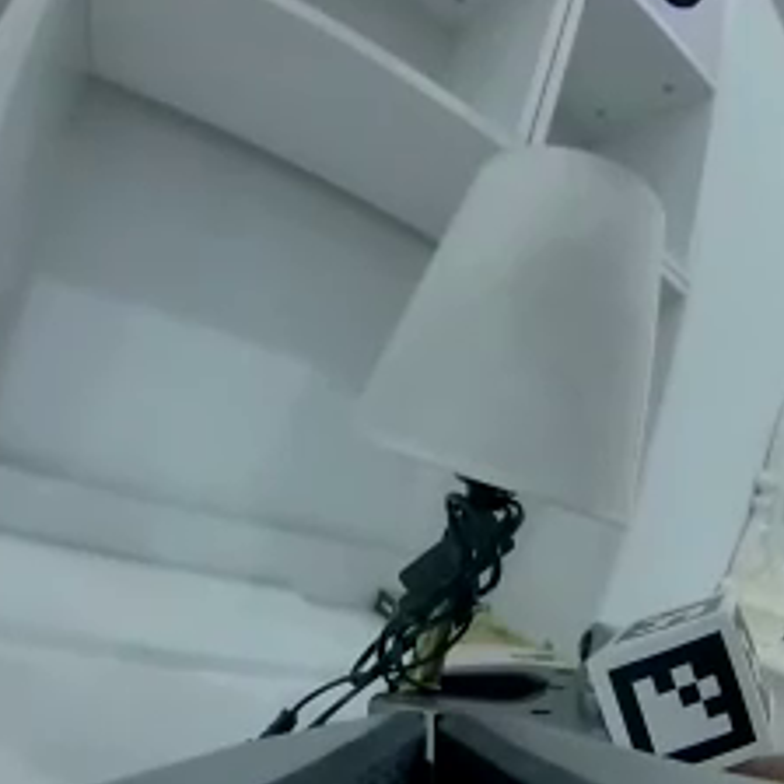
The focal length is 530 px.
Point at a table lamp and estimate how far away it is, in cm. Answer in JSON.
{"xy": [512, 372], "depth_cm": 21.9}
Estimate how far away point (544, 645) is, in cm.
64.8
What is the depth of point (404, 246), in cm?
66.6
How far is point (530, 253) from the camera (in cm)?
22.6
